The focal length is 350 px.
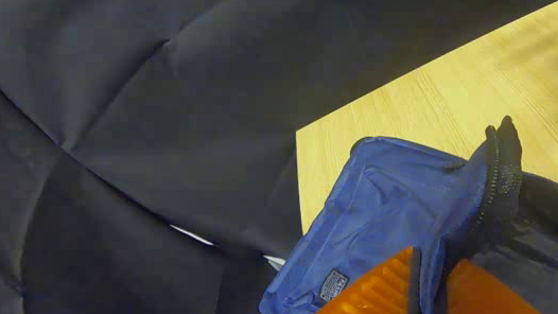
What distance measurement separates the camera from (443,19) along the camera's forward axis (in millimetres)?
490

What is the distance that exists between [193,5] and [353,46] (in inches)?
11.24

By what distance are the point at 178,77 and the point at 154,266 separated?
1.255 ft

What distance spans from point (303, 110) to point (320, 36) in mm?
193

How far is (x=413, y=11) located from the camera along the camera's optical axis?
0.48 meters

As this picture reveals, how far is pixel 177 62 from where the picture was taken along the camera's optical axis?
0.56 m

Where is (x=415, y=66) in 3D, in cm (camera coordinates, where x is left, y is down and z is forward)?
(-25.6, -19.9, 59.0)

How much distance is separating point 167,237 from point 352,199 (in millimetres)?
404

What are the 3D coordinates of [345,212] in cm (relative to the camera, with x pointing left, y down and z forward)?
(-7.7, 7.7, 40.3)

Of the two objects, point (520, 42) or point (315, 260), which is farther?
point (520, 42)

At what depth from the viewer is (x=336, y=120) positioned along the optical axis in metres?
0.67

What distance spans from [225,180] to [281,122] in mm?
181

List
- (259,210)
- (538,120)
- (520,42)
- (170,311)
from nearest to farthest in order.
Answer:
1. (538,120)
2. (520,42)
3. (170,311)
4. (259,210)

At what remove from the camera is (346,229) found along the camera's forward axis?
394mm

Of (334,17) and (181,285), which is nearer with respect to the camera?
(334,17)

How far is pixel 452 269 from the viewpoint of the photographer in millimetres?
114

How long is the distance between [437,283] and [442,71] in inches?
22.23

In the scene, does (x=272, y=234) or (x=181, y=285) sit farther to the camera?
(x=272, y=234)

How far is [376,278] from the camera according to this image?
0.12 meters

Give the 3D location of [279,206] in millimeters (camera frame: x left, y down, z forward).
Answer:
(3, 127, 780)

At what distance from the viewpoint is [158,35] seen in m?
0.51

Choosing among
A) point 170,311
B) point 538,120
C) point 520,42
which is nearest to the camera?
point 538,120

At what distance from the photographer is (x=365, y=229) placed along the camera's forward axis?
386 millimetres
